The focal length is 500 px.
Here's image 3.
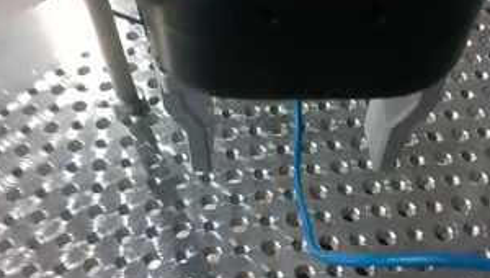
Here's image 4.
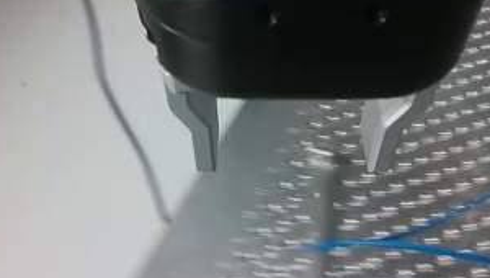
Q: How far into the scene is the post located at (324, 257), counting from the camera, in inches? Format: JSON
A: {"result_in": 12.5}
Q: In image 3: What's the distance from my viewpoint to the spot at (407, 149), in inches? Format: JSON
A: {"result_in": 10.6}
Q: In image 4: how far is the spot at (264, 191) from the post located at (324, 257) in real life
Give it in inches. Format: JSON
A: {"result_in": 2.5}
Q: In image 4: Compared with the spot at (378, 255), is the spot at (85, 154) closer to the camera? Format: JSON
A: {"result": false}
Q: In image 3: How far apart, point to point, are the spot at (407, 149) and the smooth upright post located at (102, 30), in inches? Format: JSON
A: {"result_in": 6.7}
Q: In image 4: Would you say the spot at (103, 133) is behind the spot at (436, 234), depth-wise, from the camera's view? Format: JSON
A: {"result": true}
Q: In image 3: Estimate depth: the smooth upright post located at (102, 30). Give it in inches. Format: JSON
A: {"result_in": 9.5}
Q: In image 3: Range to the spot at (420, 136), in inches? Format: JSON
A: {"result_in": 10.8}
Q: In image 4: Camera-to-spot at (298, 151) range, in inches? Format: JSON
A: {"result_in": 14.5}
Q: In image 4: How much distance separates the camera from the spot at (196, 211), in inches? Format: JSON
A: {"result_in": 13.5}
